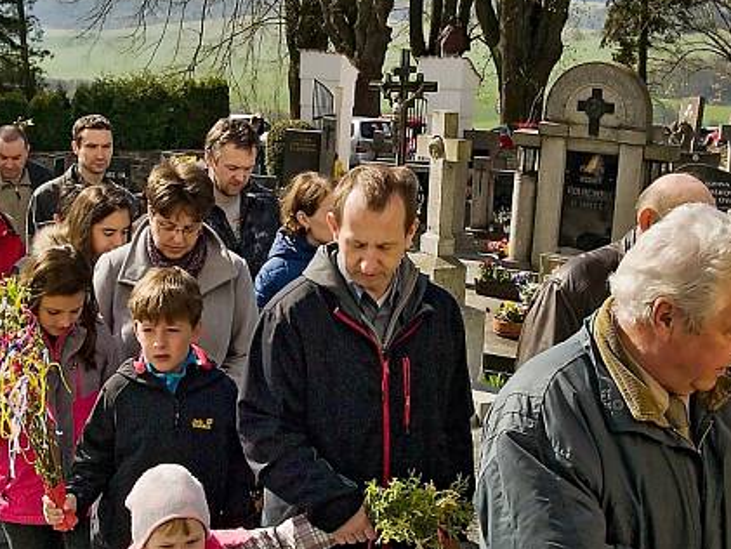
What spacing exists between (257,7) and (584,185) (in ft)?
45.5

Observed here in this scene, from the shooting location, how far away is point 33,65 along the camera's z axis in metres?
36.5

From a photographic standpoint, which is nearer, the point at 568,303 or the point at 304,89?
the point at 568,303

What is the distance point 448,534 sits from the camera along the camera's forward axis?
345cm

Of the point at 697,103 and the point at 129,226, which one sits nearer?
the point at 129,226

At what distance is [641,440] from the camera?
2450 millimetres

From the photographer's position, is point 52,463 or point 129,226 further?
point 129,226

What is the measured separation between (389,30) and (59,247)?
23.3 meters

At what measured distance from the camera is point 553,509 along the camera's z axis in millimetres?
2371

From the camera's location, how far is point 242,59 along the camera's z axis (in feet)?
99.9

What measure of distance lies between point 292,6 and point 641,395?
26689 mm

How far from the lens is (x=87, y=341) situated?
14.8ft

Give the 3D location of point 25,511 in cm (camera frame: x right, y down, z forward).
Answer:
(-109, 76, 430)

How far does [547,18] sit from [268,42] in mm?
7195

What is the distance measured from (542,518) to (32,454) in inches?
89.1

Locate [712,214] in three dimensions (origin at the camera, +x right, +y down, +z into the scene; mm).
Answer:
(645, -112, 2551)

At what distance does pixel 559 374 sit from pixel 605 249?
4.95 ft

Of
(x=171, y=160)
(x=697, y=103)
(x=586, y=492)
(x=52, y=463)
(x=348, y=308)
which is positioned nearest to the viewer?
(x=586, y=492)

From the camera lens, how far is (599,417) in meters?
2.44

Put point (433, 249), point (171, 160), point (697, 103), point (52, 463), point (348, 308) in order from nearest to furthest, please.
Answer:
point (348, 308)
point (52, 463)
point (171, 160)
point (433, 249)
point (697, 103)

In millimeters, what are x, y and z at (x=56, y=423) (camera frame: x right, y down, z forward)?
(-1029, 494, 4455)

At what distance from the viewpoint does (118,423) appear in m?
3.96

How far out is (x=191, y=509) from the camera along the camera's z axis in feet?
11.1
